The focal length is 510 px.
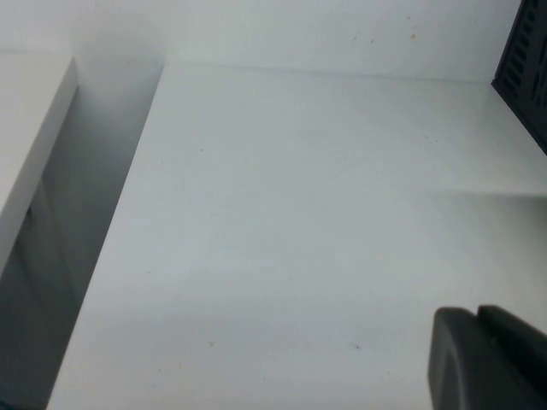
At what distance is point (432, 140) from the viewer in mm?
489

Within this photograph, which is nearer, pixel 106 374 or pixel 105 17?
pixel 106 374

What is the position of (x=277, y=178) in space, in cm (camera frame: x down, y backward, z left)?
(-2.8, -42.5, -0.6)

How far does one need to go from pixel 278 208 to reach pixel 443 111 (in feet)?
0.801

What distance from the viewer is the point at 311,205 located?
401 mm

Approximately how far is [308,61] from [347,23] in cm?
5.7

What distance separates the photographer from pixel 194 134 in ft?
1.537

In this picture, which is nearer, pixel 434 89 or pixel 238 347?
pixel 238 347

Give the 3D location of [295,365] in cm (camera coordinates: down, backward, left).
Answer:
(8.6, -29.0, -1.4)

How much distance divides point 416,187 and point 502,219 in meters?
0.069

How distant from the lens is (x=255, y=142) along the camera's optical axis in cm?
46.6

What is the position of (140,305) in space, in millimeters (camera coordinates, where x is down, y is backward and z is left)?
(57, -313, 78)

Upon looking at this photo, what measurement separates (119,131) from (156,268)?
0.354m

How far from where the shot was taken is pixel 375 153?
0.465 meters

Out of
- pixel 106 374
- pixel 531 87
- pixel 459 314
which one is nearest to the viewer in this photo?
pixel 459 314

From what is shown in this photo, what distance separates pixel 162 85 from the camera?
21.18 inches

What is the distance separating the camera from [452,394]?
0.096 metres

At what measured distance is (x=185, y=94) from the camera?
528 millimetres

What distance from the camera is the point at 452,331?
0.322ft

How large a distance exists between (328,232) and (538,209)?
176 millimetres

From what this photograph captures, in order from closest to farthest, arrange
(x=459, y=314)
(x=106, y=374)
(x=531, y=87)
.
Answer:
(x=459, y=314)
(x=106, y=374)
(x=531, y=87)

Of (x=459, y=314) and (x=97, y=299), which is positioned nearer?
(x=459, y=314)

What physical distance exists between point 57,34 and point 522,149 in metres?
0.491
